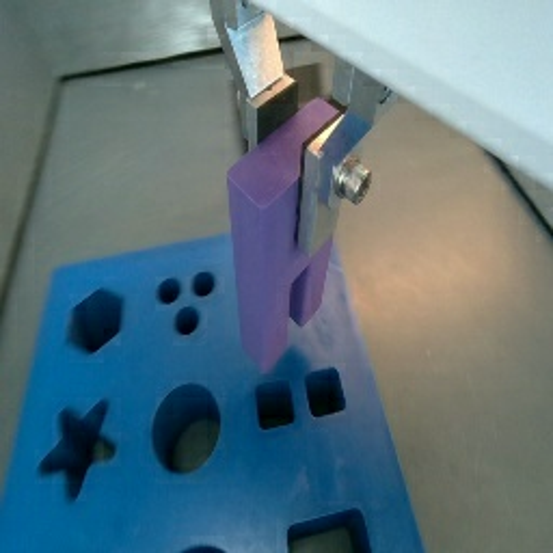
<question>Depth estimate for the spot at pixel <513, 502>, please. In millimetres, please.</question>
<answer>The z-distance from the camera to the spot at pixel <513, 502> is 227 millimetres.</answer>
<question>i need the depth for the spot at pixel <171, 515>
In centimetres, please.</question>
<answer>From where the picture was taken, the spot at pixel <171, 515> is about 18.5 centimetres away.</answer>
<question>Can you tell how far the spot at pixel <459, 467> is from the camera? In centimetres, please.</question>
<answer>From where the picture was taken, the spot at pixel <459, 467> is about 23.8 centimetres away.</answer>
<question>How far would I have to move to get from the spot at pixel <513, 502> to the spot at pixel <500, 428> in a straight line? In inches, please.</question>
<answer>Taking depth into account, the spot at pixel <513, 502> and the spot at pixel <500, 428> are 1.5 inches apart.</answer>
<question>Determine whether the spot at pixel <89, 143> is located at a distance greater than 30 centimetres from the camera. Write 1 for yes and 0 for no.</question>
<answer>1</answer>
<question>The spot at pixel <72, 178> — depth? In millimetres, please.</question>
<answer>The camera sees the spot at pixel <72, 178> at a depth of 400 millimetres.</answer>
